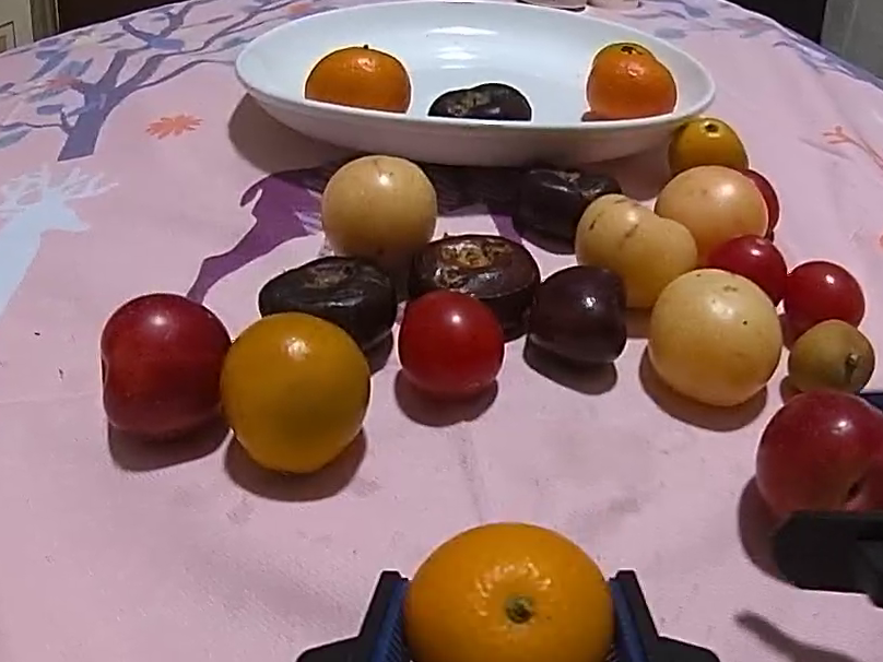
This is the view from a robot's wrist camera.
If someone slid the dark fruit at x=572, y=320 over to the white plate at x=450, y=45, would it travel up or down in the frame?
Up
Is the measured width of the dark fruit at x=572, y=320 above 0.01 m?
Yes
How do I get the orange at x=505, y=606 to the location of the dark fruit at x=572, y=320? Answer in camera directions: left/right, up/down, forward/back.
Right by 0.019 m, up by 0.057 m, forward by 0.092 m
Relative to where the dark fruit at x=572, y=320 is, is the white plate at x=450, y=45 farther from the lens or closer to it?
Farther
